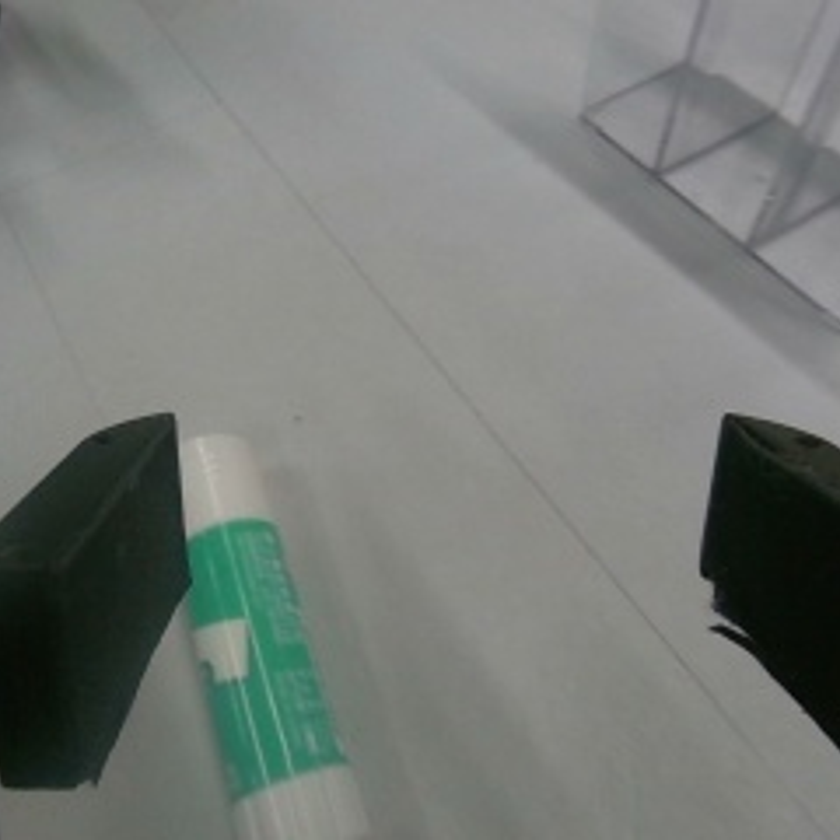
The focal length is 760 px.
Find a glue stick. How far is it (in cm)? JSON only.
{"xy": [288, 775], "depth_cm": 14.4}
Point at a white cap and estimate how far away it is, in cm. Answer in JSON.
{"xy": [225, 498], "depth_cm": 17.6}
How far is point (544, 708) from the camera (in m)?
0.17
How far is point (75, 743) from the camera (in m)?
0.07
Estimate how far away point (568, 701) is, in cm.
17.1
